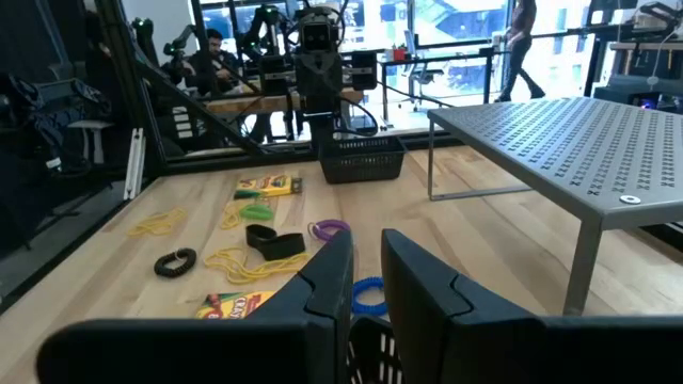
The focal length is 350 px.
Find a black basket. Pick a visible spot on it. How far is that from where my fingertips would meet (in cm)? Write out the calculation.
Where the fingertips would meet: pixel (373, 249), depth ≈ 10.9 cm
Black basket: pixel (361, 159), depth ≈ 59.6 cm
Forward = object depth - fingertip depth = 59.6 - 10.9 = 48.7 cm
Right of the fingertips ≈ 2.6 cm
Down from the fingertips ≈ -7.1 cm
Total distance = √(forward² + right² + down²) = √(48.7² + 2.6² + (-7.1)²) = 49.3 cm
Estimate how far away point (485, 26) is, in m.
3.892
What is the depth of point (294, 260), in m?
0.413
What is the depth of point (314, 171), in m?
0.691
